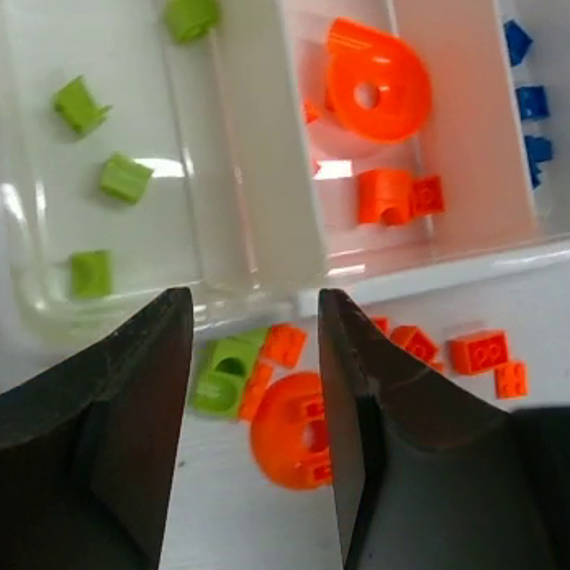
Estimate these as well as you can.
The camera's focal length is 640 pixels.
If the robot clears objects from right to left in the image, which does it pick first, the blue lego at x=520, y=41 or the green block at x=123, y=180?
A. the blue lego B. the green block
A
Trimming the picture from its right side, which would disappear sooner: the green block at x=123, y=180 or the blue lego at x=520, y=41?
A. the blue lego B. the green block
A
